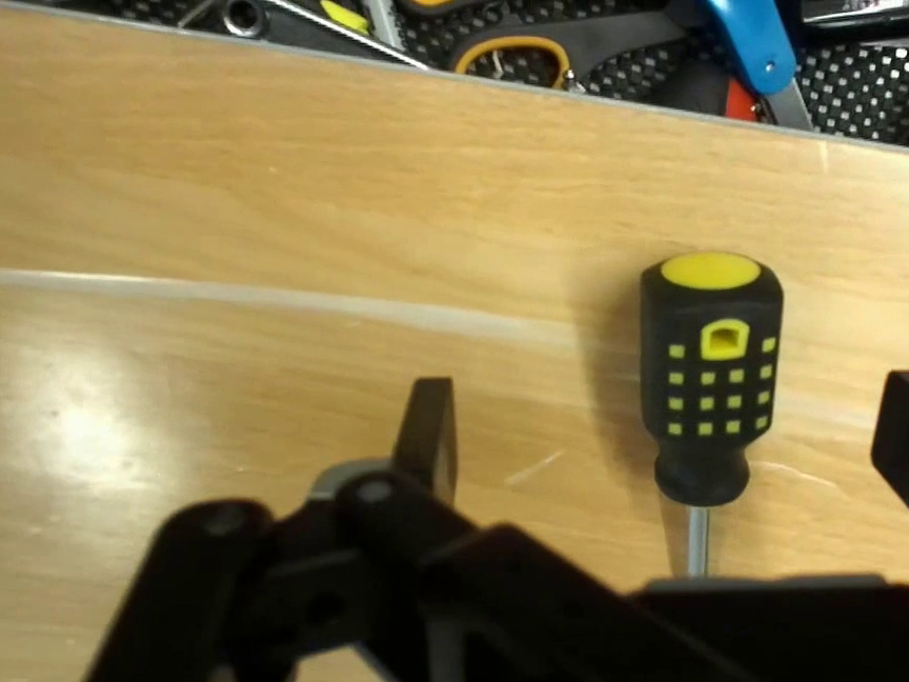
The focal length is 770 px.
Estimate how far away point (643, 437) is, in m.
0.238
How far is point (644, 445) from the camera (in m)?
0.239
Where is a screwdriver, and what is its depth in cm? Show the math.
Pixel: (710, 296)
Edges: (642, 412), (772, 415)
Span in pixels = sqrt((772 - 642)^2 + (415 - 412)^2) = 130 px
Real span: about 3.4 cm
Depth = focal length * real span / span in pixels = 770 * 3.4 / 130 = 20.1 cm
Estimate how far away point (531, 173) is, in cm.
21.4
